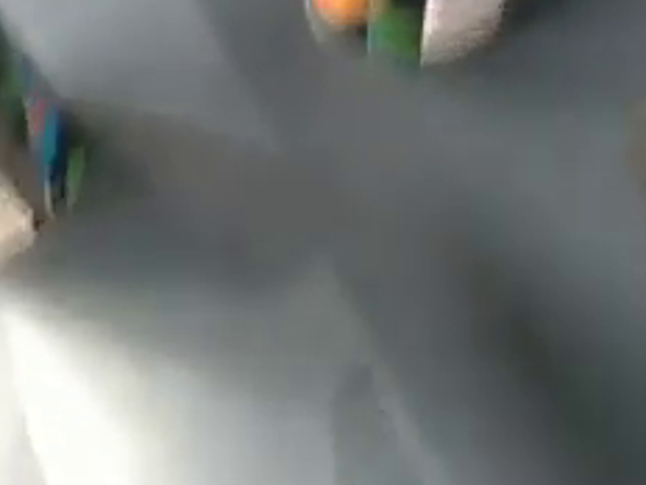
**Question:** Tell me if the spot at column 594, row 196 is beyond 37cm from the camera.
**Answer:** No

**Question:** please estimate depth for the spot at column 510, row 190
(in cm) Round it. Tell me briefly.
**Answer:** 27cm or so.

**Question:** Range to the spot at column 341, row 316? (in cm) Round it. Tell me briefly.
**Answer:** Roughly 26cm from the viewpoint.

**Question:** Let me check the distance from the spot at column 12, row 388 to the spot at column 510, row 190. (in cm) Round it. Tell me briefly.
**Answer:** 15cm

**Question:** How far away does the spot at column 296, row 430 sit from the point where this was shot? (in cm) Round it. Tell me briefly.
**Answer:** I'd estimate 25cm.

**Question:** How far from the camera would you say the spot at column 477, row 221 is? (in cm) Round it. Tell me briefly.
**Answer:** Looks like 27cm.

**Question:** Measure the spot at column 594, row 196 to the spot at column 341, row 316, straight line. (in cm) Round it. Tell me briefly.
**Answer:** About 8cm.

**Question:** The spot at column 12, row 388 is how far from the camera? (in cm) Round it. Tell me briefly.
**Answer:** Roughly 25cm.

